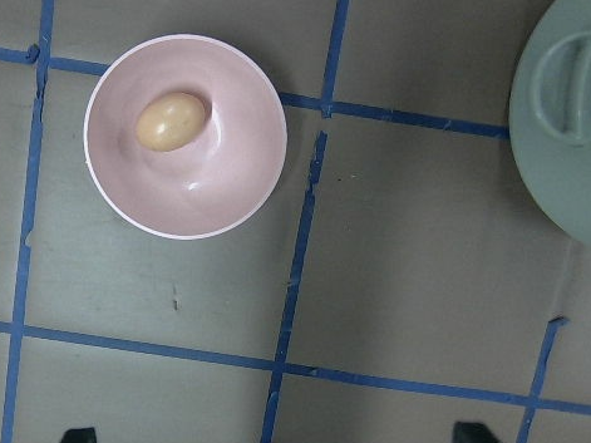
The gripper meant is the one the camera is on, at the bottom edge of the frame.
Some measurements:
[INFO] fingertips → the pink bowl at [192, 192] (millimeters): 346
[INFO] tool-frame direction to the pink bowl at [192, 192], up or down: up
